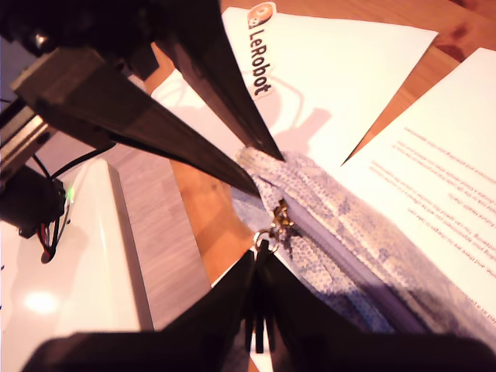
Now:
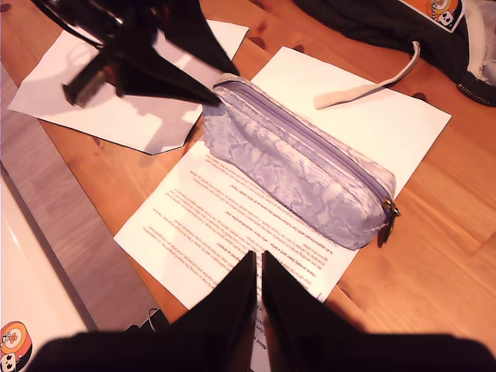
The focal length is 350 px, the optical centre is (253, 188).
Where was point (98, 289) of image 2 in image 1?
out of view
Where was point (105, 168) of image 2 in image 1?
[220, 207]
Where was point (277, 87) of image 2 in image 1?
[485, 122]
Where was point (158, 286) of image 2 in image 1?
out of view
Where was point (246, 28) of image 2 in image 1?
[435, 33]
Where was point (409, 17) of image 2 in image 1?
out of view
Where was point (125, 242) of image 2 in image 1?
hidden
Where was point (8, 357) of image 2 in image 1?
out of view
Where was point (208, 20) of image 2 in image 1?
[377, 23]
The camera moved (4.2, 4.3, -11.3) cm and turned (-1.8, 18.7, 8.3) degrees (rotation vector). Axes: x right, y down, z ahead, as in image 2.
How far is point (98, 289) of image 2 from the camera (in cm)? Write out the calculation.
In image 1: out of view, so can't triangulate
Estimated depth: about 35.0 cm
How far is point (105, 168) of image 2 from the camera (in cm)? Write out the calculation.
In image 1: (220, 207)
Lens distortion: small
Corrected for the turn = (220, 207) rotated by (1.8, -18.7, -8.3) degrees = (100, 211)
Disparity in y = 211 - 168 = 43 px
Pixels from centre = 211 - 188 = 23 px
Depth = (focal length * move down - pixels from centre * move ahead) / disparity = (350 * 4.3 - 23 * (-11.3)) / 43 = (1505 - (-259.9)) / 43 = 1764.9 / 43 = 41.0 cm
